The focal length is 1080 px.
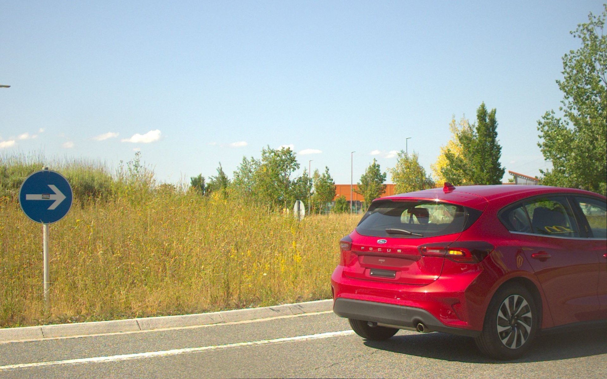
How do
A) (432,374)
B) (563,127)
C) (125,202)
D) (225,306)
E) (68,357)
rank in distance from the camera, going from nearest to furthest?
(432,374) < (68,357) < (225,306) < (125,202) < (563,127)

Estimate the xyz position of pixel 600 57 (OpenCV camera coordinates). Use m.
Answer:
(13.96, -5.98, 50.63)

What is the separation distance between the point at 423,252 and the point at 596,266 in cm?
176

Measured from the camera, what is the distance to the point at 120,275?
14.0 meters

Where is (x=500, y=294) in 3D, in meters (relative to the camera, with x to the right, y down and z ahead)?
(1.59, 0.86, 8.65)

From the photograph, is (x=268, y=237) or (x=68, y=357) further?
(x=268, y=237)

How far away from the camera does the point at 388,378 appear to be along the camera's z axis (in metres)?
8.29

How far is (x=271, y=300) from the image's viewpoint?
12.6 metres

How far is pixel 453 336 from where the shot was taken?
8.39 meters

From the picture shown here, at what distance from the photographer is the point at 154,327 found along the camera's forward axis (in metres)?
11.0

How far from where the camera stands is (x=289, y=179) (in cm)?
7615

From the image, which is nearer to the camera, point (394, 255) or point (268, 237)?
point (394, 255)

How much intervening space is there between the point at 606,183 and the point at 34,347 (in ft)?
148

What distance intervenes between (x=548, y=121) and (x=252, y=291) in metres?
41.5

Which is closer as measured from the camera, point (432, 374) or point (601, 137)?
point (432, 374)

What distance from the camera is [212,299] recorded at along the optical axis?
12.3m

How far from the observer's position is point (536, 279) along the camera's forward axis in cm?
893

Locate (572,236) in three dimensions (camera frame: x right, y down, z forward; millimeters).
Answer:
(2370, 438, 9486)

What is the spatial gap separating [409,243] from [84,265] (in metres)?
5.54

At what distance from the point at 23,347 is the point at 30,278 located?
3171mm

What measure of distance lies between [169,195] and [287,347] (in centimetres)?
996

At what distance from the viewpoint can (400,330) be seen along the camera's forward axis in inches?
340

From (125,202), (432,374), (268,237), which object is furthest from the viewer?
(125,202)
